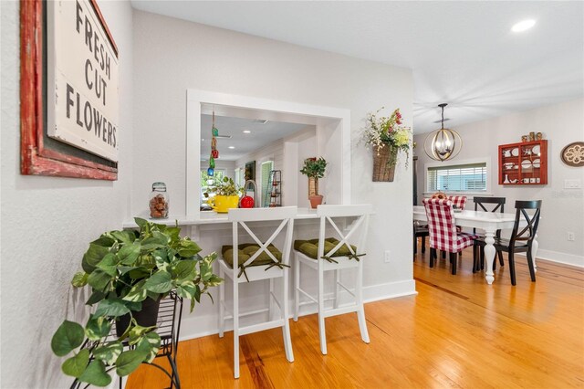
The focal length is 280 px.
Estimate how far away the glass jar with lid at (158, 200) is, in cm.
201.0
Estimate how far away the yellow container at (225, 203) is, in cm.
240.8
